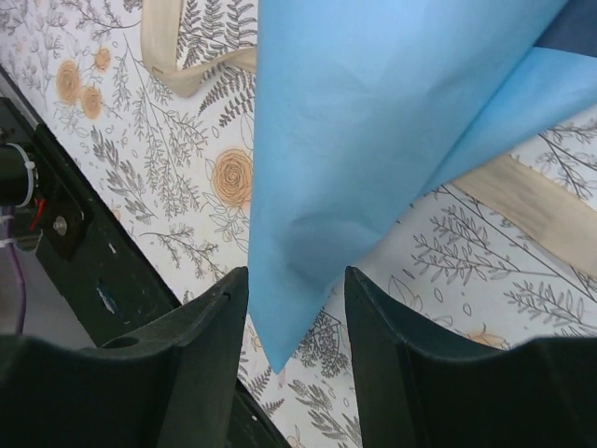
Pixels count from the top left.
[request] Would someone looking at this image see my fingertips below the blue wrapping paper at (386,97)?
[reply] Yes
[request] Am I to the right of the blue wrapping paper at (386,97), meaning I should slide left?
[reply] No
